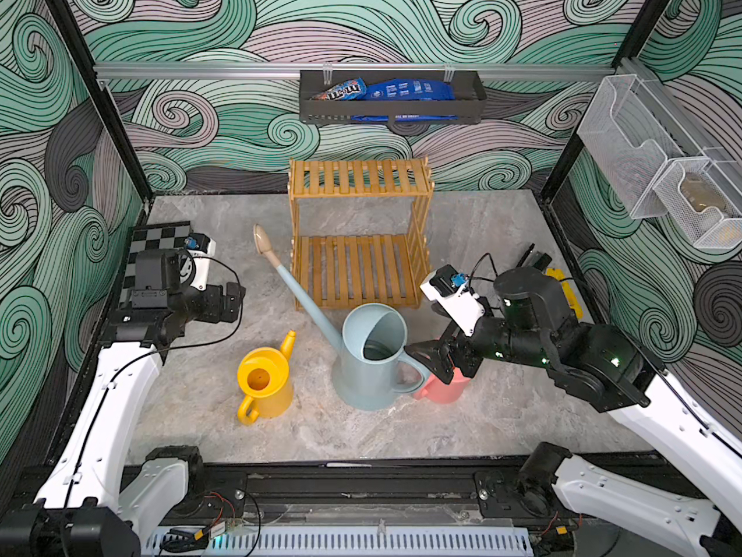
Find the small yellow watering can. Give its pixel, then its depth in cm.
(265, 386), 75.9 cm
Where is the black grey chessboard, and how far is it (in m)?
(171, 236), 1.088 m
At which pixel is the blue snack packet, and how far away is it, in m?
(441, 90), 0.940 m
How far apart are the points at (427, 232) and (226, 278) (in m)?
0.545
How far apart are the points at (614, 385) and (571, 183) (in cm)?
88.3
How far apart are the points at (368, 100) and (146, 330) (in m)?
0.665
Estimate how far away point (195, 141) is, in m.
1.139
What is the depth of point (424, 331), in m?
0.963
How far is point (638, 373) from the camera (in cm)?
43.8
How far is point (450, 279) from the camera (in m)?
0.553
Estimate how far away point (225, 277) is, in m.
1.054
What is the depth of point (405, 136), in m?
1.144
